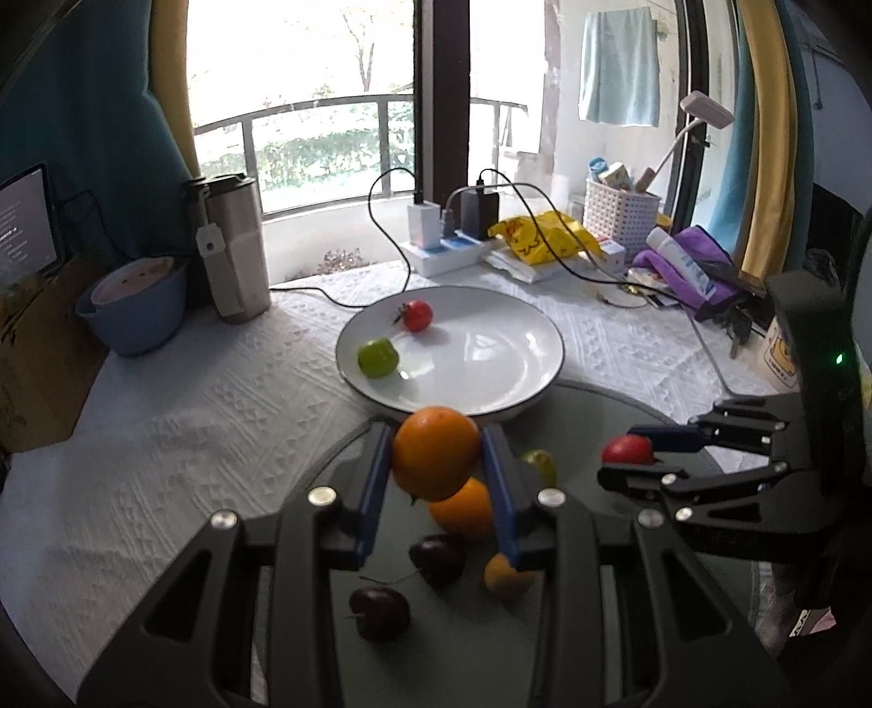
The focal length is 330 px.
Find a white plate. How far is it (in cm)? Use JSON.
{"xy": [489, 352], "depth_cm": 27.8}
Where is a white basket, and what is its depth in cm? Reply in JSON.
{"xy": [625, 217], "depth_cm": 40.1}
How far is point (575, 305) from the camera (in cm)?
35.3
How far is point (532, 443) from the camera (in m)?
0.209
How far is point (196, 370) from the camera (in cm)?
26.5
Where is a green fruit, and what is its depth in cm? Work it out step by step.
Location: (376, 357)
Edges: (360, 367), (396, 349)
Apparent span = √((396 − 360)² + (367 − 349)²) = 40 px
Actual span ≈ 3.0 cm
Distance = focal length × actual span ÷ apparent span = 330 × 3.0 ÷ 40 = 24.8 cm
